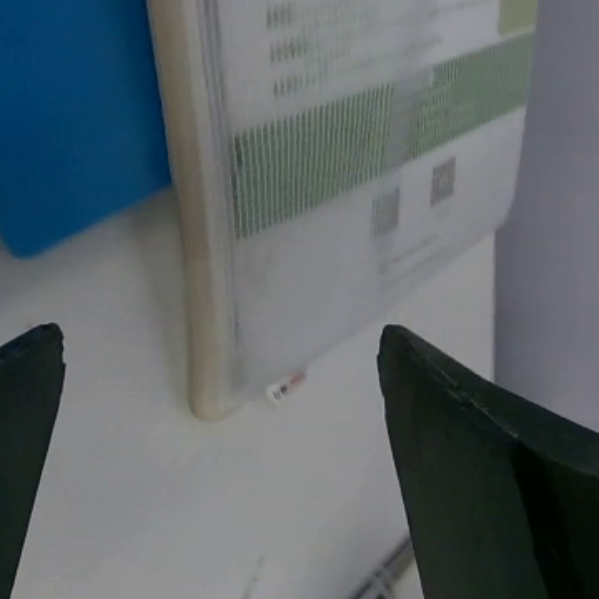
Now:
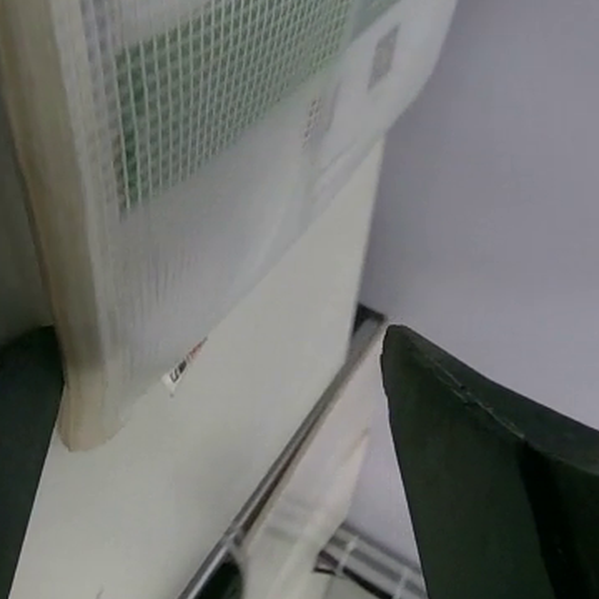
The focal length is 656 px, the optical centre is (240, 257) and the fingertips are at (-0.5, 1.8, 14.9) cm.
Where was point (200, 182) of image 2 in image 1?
[288, 232]
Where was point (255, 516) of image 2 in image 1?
[403, 568]
